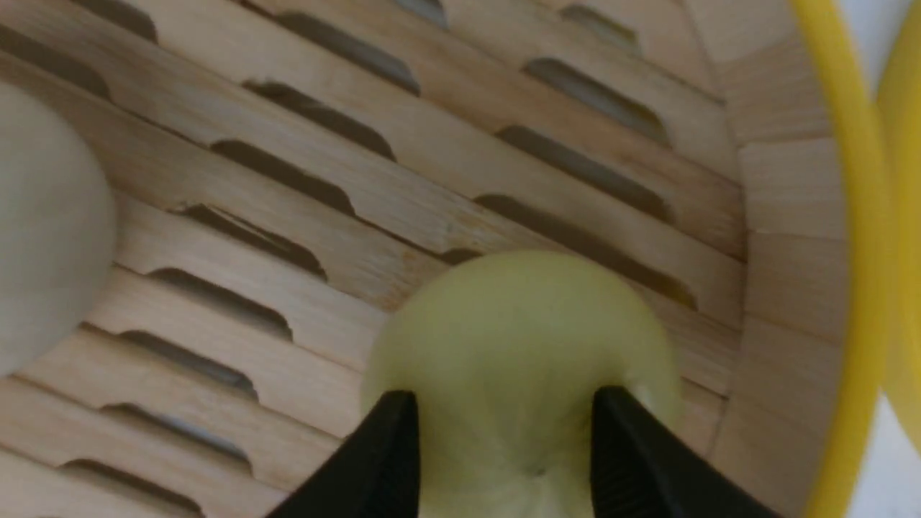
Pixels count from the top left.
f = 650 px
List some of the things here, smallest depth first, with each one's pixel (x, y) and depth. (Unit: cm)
white dough ball: [504, 358]; 11.2 cm
bamboo steamer basket: [284, 175]; 13.2 cm

